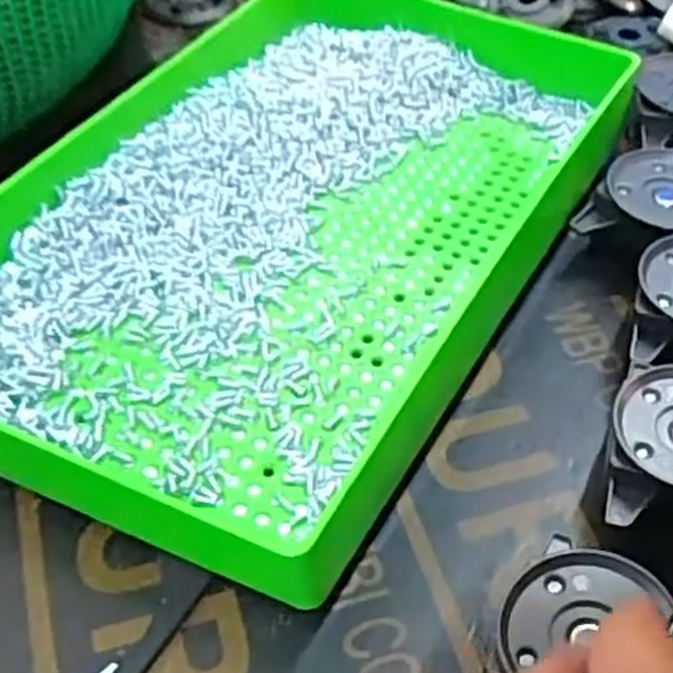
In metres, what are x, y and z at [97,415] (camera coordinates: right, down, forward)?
(-0.065, 0.024, 0.255)

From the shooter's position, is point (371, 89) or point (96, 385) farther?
point (371, 89)

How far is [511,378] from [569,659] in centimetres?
12.7

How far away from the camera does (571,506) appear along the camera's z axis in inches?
9.24

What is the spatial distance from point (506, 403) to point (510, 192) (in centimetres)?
9.2

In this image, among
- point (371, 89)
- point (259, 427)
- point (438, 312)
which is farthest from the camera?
point (371, 89)

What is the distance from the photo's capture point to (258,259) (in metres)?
0.296

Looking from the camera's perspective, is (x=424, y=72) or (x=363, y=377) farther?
(x=424, y=72)

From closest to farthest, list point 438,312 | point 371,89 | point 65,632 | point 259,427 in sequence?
1. point 65,632
2. point 259,427
3. point 438,312
4. point 371,89

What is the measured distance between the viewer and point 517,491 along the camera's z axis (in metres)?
0.240

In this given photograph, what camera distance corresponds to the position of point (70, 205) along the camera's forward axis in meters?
0.300

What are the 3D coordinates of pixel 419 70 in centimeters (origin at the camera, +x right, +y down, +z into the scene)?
(3.5, -10.1, 35.4)

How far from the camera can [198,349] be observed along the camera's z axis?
26.9 centimetres

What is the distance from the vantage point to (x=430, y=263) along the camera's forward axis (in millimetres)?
295

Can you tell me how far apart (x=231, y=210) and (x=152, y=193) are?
0.025 metres

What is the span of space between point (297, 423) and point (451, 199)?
11.5 centimetres

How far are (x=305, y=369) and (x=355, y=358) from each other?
0.052 feet

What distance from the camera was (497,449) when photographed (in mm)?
252

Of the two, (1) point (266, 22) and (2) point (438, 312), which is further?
(1) point (266, 22)

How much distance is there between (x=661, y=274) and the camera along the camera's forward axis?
0.267m

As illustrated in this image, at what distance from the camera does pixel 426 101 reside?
351mm

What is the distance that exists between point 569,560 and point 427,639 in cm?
4.4

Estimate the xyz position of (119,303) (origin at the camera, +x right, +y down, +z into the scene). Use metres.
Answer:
(-0.064, -0.008, 0.285)
